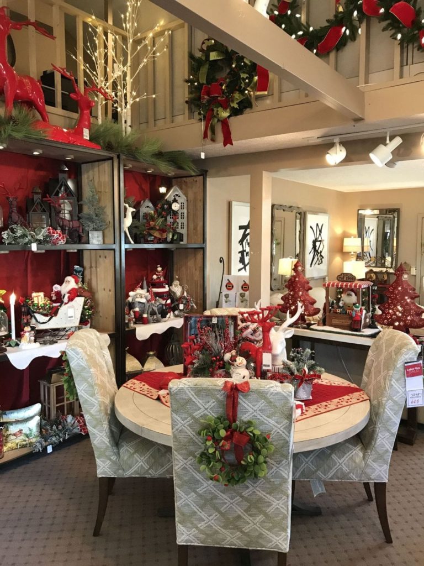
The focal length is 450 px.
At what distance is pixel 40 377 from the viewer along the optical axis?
3223 millimetres

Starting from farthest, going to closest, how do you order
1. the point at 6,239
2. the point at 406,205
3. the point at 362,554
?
the point at 406,205, the point at 6,239, the point at 362,554

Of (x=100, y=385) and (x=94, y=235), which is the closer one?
(x=100, y=385)

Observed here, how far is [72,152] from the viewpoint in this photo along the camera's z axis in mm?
2941

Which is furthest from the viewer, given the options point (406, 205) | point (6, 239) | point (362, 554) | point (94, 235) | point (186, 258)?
point (406, 205)

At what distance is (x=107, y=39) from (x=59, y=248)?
179 cm

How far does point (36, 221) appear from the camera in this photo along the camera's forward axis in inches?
114

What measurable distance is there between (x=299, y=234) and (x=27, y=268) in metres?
4.00

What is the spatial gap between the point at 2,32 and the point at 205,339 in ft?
6.84

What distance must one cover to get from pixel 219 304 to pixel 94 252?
1304mm

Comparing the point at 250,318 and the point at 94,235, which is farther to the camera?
the point at 94,235

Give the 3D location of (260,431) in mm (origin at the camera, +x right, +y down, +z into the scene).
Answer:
(156, 473, 1428)

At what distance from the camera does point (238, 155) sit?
3.67 m

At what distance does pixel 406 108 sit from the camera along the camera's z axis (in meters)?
2.47

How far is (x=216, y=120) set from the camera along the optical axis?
10.4 feet

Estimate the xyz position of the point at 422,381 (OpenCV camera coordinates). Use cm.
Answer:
(93, 44, 198)

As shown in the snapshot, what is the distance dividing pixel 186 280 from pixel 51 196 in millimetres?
1438

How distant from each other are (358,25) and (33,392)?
3163mm

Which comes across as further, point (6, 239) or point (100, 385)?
point (6, 239)

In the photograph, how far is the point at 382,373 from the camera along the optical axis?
6.79 ft

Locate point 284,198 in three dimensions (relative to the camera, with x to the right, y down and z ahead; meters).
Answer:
(0.94, -1.10, 5.84)

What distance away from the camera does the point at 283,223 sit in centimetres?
578

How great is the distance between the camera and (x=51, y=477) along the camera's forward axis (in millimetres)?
2658
